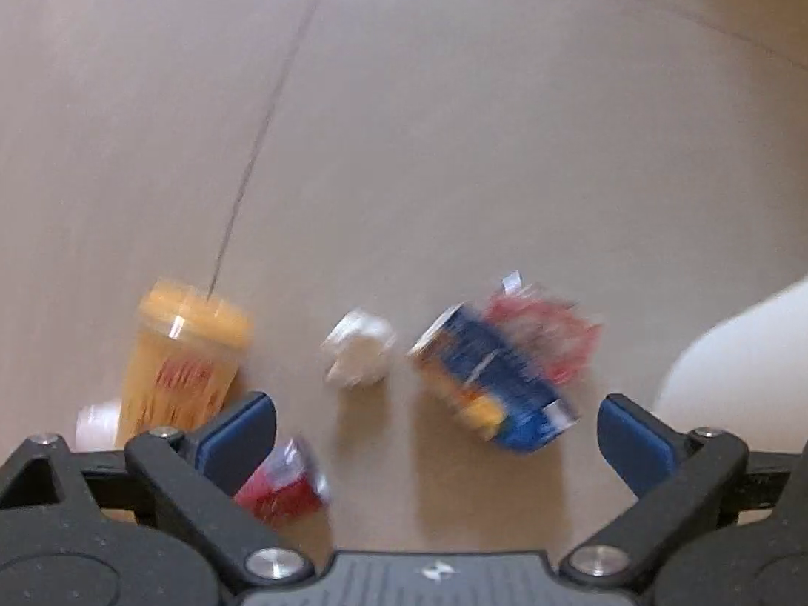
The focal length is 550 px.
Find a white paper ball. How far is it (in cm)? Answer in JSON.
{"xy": [359, 350], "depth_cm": 36.1}
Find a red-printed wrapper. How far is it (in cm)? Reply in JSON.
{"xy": [547, 334], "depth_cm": 40.5}
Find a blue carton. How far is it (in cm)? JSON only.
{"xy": [487, 387], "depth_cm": 35.8}
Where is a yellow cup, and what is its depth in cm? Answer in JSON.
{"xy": [184, 364], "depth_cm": 28.1}
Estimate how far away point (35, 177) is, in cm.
37.2
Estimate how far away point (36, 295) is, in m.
0.34
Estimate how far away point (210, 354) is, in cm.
28.9
